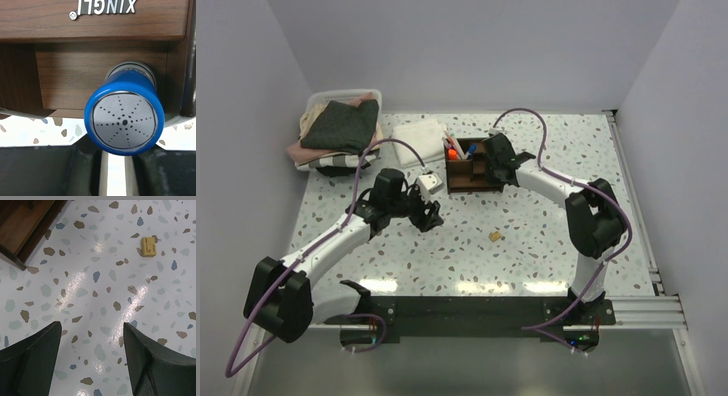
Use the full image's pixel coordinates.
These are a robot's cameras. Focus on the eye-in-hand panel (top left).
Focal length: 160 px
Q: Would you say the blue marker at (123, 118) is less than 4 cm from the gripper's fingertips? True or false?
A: False.
